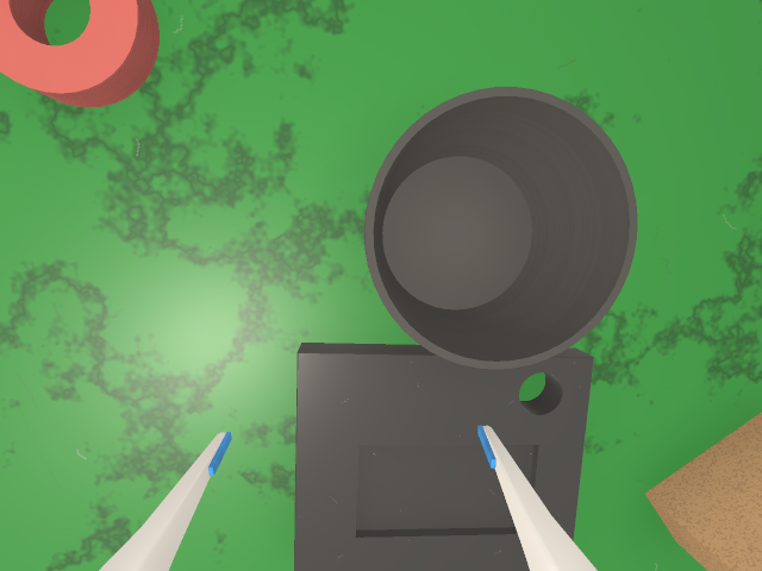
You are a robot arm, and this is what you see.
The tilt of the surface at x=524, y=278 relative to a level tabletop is 74°.
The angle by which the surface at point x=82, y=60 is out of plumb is 90°.
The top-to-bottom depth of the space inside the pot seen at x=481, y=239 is 2.4 inches.
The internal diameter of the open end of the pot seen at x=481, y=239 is 3.8 inches.
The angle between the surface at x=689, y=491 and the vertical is 0°.
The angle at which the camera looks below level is 82°.
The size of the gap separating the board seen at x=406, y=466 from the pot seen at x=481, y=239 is 0.5 inches.
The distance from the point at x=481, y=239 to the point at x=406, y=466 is 5.0 inches.
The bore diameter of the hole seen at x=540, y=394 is 0.9 inches.
